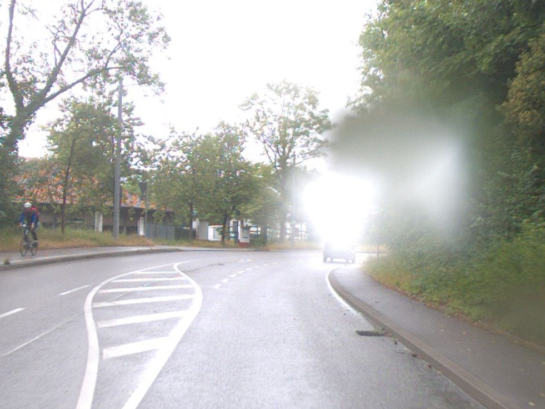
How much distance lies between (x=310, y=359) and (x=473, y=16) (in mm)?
8389

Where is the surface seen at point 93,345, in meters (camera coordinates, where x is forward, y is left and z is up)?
(11.20, 2.22, -1.68)

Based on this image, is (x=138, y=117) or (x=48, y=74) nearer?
(x=48, y=74)

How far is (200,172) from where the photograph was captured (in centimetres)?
6438

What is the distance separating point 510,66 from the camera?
1665 cm

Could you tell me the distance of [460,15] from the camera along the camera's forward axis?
55.8 ft

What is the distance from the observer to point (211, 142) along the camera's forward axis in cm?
6327

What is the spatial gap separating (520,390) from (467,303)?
7.77m

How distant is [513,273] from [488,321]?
1013mm

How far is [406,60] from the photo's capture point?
702 inches

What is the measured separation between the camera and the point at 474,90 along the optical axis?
17249 mm

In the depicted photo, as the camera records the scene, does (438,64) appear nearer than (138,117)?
Yes

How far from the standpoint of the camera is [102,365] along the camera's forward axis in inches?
381

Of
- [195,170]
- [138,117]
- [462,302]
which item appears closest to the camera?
[462,302]

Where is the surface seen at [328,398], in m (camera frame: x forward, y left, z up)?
(8.22, -0.52, -1.70)

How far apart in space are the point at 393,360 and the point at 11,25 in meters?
34.2

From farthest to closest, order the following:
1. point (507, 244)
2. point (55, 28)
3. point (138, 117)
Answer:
point (138, 117) > point (55, 28) > point (507, 244)

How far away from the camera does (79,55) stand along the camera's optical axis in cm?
4576

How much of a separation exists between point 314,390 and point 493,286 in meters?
6.19

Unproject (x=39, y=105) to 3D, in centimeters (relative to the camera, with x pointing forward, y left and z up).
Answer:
(4047, 1041, 422)

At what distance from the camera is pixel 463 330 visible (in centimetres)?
1281

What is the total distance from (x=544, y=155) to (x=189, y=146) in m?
49.6

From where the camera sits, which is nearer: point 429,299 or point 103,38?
point 429,299
